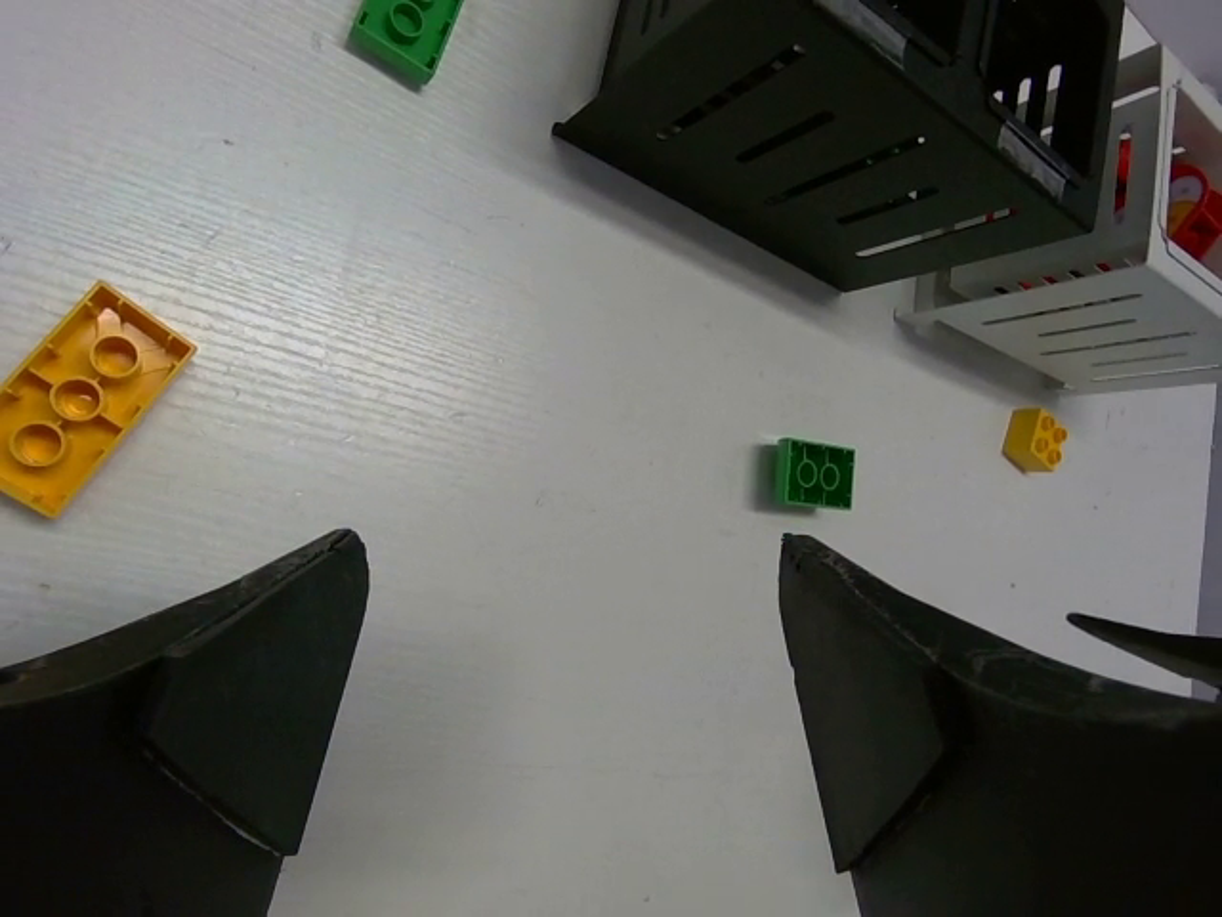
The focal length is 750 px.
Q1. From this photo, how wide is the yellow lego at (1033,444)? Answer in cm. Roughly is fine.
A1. 4cm

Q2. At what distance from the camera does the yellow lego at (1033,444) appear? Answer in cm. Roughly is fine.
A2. 48cm

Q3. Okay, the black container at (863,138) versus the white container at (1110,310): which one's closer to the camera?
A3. the black container

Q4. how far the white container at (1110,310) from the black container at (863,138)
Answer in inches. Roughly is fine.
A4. 8in

